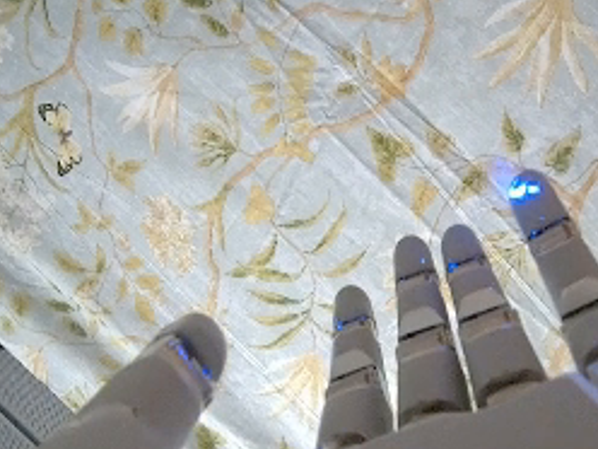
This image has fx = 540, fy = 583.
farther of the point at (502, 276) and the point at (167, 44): the point at (167, 44)
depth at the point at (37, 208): 77.3 cm
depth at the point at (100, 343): 75.0 cm
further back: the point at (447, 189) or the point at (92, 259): the point at (92, 259)
